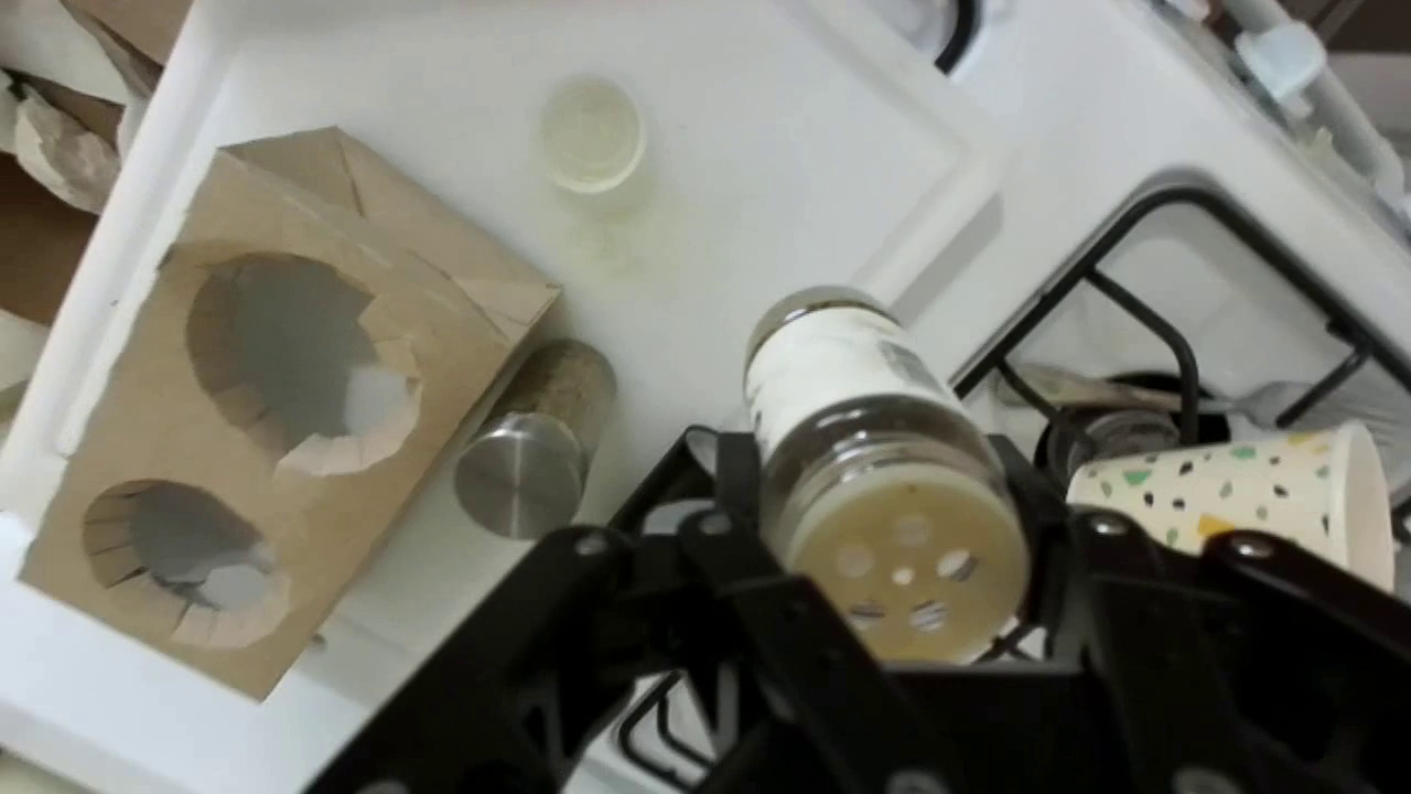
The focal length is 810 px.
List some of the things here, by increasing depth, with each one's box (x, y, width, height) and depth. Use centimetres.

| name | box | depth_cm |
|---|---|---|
| metal lid spice shaker | [745, 287, 283, 375] | 12.9 |
| metal lid spice shaker | [455, 341, 161, 199] | 27.9 |
| terrazzo patterned paper cup | [1067, 422, 326, 169] | 29.7 |
| white stove | [0, 0, 1411, 792] | 33.8 |
| cardboard box with holes | [22, 129, 537, 569] | 34.8 |
| crumpled brown paper | [13, 87, 107, 127] | 54.9 |

